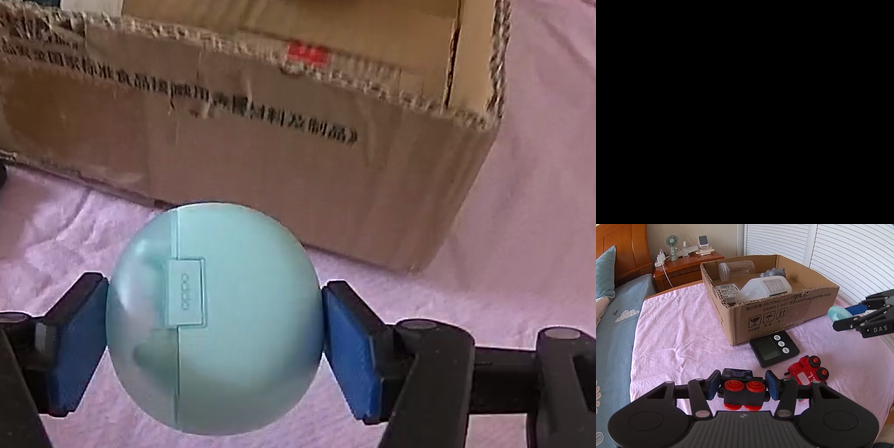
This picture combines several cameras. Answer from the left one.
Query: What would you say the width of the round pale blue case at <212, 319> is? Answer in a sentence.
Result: To grasp the round pale blue case at <212, 319>, the gripper must open about 1.6 in.
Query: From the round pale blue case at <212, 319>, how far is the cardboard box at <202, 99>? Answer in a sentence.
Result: The distance from the round pale blue case at <212, 319> to the cardboard box at <202, 99> is 3.2 in.
